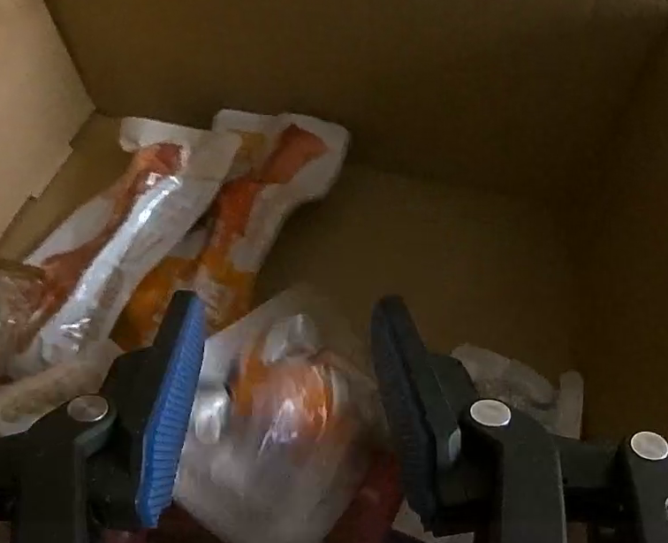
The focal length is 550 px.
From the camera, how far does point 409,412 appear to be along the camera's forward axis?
8.6 centimetres

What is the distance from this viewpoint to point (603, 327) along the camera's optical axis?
7.37 inches

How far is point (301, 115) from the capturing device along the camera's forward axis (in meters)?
0.242

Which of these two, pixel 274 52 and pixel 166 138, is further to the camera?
pixel 166 138

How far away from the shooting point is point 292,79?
22.6cm

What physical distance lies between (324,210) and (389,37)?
0.082 meters

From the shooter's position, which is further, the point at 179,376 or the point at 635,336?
the point at 635,336

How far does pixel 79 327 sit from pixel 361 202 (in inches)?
5.26

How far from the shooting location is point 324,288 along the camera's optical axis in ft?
0.725

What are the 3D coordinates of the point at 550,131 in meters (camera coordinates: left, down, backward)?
(-0.093, -0.056, -0.213)

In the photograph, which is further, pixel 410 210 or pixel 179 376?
pixel 410 210

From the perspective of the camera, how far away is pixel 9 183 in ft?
0.738

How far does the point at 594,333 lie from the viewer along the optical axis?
0.194 meters

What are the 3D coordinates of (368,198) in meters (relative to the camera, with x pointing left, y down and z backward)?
(-0.016, -0.033, -0.248)

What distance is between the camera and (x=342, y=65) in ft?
0.704

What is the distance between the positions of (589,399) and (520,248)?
78 millimetres

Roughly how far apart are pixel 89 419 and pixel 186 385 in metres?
0.021

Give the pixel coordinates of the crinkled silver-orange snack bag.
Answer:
[292,431]
